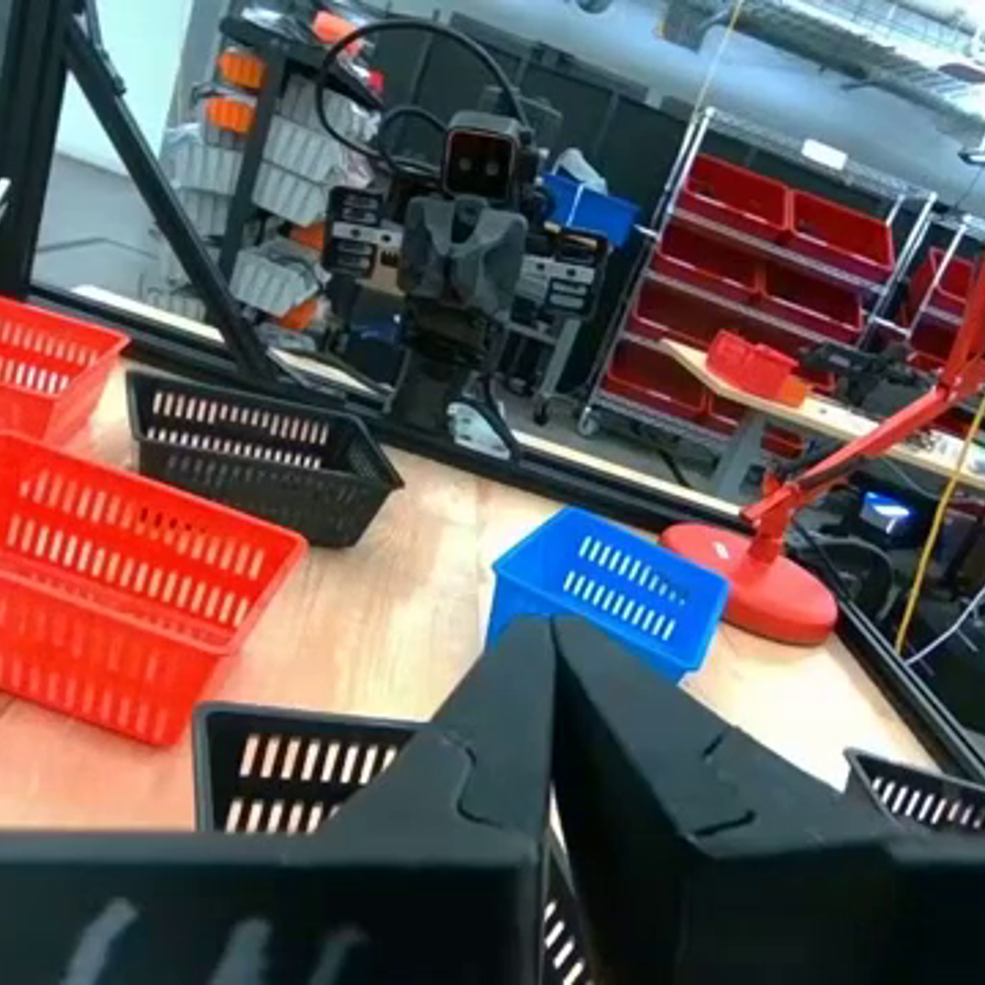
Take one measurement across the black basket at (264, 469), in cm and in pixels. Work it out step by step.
Actual size ≈ 14.3 cm
Opposite edges: (136, 439), (391, 492)
Size in pixels = √((391 - 136)² + (492 - 439)²) = 260 px
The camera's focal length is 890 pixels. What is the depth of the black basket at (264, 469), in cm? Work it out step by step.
Depth = focal length × actual size / size in pixels = 890 × 14.3 / 260 = 49.0 cm
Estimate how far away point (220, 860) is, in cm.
3.4
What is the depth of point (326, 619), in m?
0.461
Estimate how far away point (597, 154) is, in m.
4.329
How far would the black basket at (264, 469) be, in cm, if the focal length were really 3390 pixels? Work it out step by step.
Depth = focal length × actual size / size in pixels = 3390 × 14.3 / 260 = 186.4 cm
